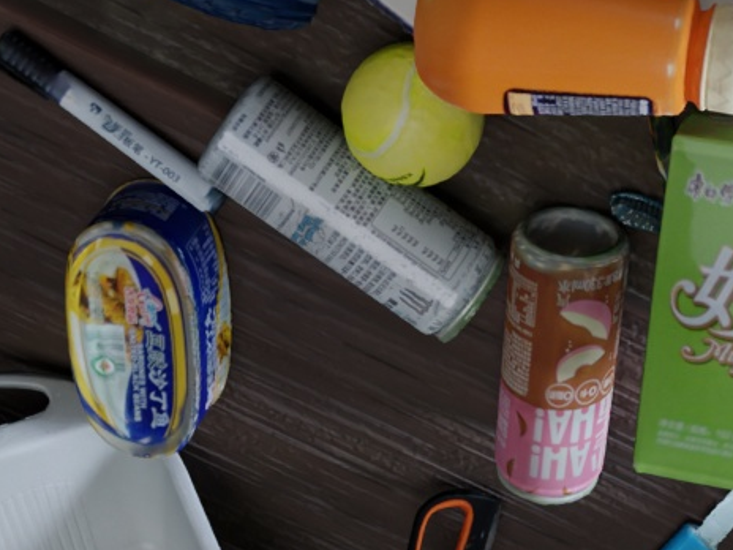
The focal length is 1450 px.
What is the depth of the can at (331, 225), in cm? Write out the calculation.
Edge pixels: (224, 120), (479, 305)
Real size: about 15.2 cm
Apparent size = sqrt((479 - 224)^2 + (305 - 120)^2) = 315 px
Depth = focal length * real size / apparent size = 1450 * 15.2 / 315 = 70.0 cm
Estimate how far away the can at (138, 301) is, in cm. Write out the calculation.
Edge pixels: (147, 180), (147, 456)
Real size: about 14.5 cm
Apparent size = 456 - 180 = 276 px
Depth = focal length * real size / apparent size = 1450 * 14.5 / 276 = 76.2 cm
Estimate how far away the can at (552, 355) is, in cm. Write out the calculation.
Edge pixels: (571, 206), (549, 505)
Real size: about 15.0 cm
Apparent size = sqrt((571 - 549)^2 + (505 - 206)^2) = 300 px
Depth = focal length * real size / apparent size = 1450 * 15.0 / 300 = 72.5 cm
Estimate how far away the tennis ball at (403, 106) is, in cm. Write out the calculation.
Edge pixels: (353, 71), (455, 175)
Real size: about 6.6 cm
Apparent size = sqrt((455 - 353)^2 + (175 - 71)^2) = 146 px
Depth = focal length * real size / apparent size = 1450 * 6.6 / 146 = 65.5 cm
